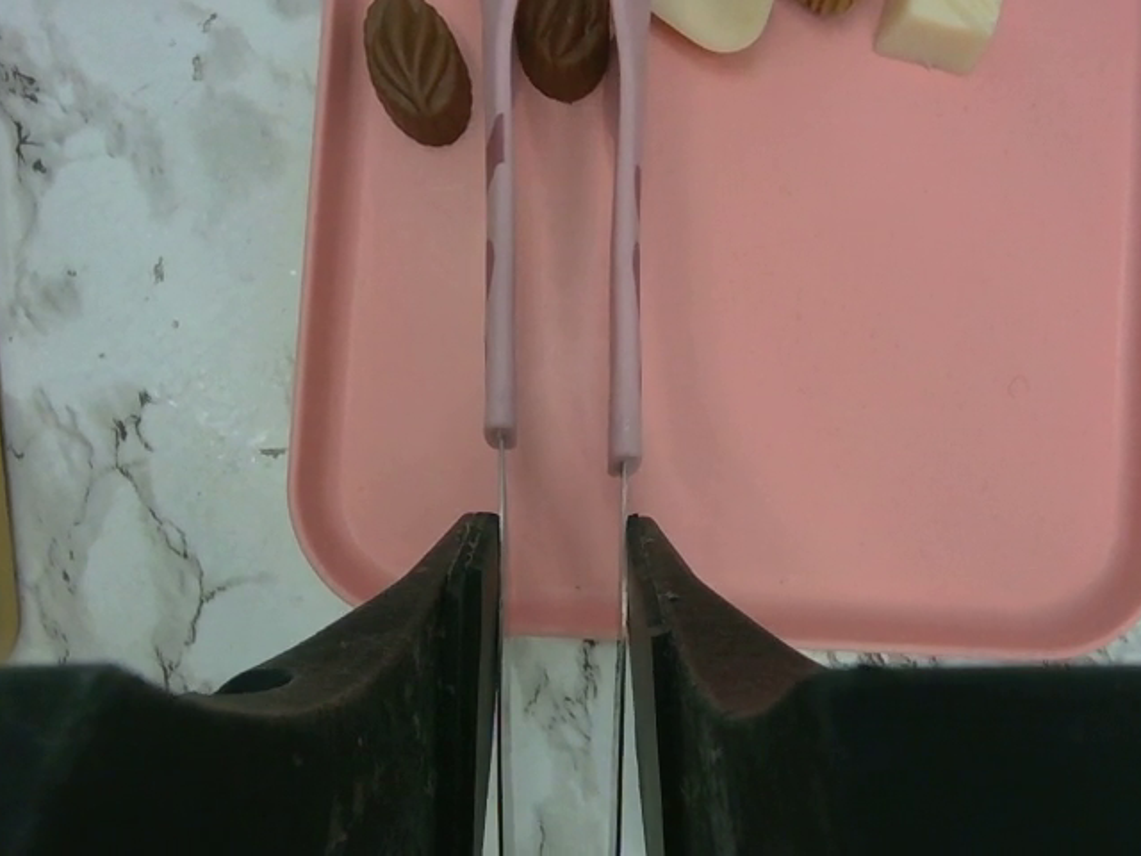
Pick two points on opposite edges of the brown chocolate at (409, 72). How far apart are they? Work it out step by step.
Actual span ≈ 2.2 cm
Edges: (375, 87), (458, 53)
Span in pixels = √((458 − 375)² + (87 − 53)²) = 90 px
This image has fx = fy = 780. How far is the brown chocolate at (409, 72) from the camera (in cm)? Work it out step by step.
Depth = focal length × actual span ÷ span in pixels = 780 × 2.2 ÷ 90 = 19.1 cm
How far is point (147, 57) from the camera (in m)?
0.200
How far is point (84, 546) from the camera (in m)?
0.196
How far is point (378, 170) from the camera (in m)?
0.199
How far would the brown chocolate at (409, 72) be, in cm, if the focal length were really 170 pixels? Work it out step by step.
Depth = focal length × actual span ÷ span in pixels = 170 × 2.2 ÷ 90 = 4.2 cm
